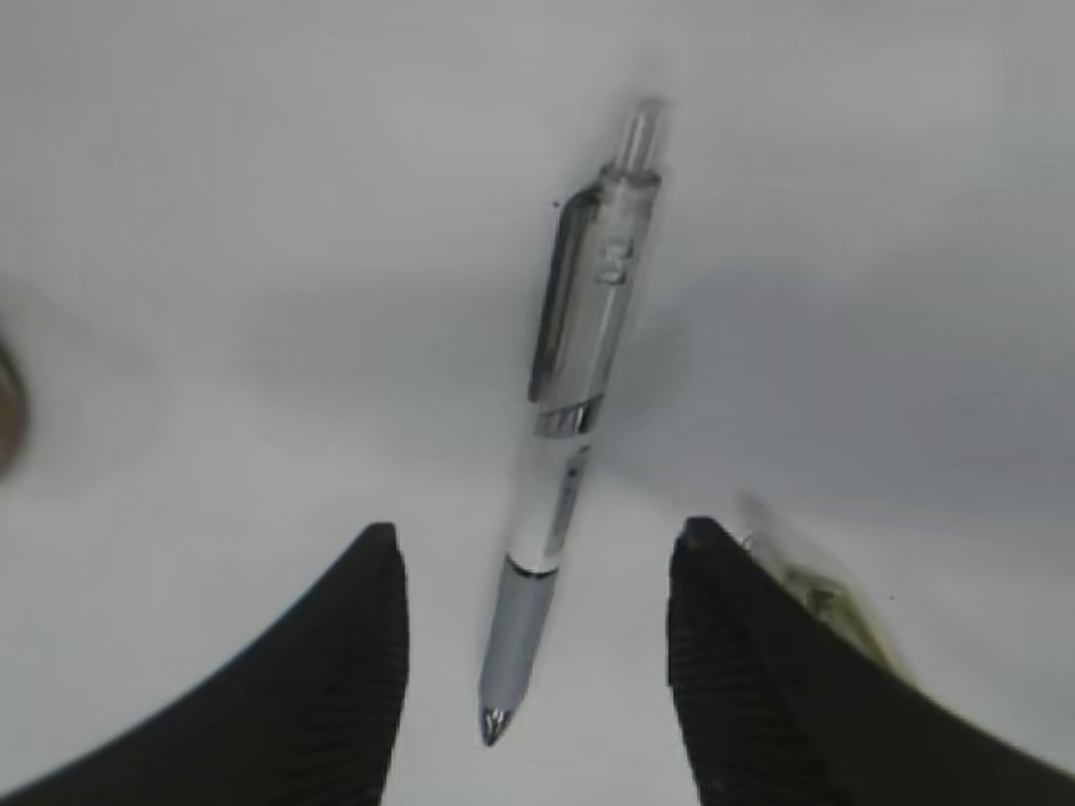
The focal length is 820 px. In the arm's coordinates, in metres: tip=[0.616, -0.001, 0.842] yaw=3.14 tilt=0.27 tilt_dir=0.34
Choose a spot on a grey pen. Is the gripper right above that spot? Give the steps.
Grey pen: pixel (565, 445)
Going straight down, the gripper lands at: (581, 409)
Offset right in the picture ≈ -0.003 m
Offset up in the picture ≈ -0.008 m
Picture right, in the arm's axes = (cos(yaw), sin(yaw)) = (cos(3.14), sin(3.14)) = (-1.000, 0.002)
Picture up, in the arm's axes = (-sin(yaw), cos(yaw)) = (-0.002, -1.000)
Move = offset right × picture right + offset up × picture up = -0.003 × (-1.000, 0.002) + (-0.008) × (-0.002, -1.000) = (0.003, 0.008) m
Goal = tip + move = (0.616, -0.001) + (0.003, 0.008) = (0.619, 0.007) m
Distance to move = √(0.003² + 0.008²) = 0.009 m
Lined up (within 0.02 m)? 0.009 < 0.02, so yes
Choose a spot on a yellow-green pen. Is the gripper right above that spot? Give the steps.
Yellow-green pen: pixel (820, 595)
Going straight down, the gripper lands at: (581, 409)
Offset right in the picture ≈ 0.049 m
Offset up in the picture ≈ -0.039 m
Picture right, in the arm's axes = (cos(yaw), sin(yaw)) = (cos(3.14), sin(3.14)) = (-1.000, 0.002)
Picture up, in the arm's axes = (-sin(yaw), cos(yaw)) = (-0.002, -1.000)
Move = offset right × picture right + offset up × picture up = 0.049 × (-1.000, 0.002) + (-0.039) × (-0.002, -1.000) = (-0.049, 0.039) m
Goal = tip + move = (0.616, -0.001) + (-0.049, 0.039) = (0.567, 0.038) m
Distance to move = √((-0.049)² + 0.039²) = 0.063 m
Lined up (within 0.02 m)? 0.063 ≥ 0.02, so no
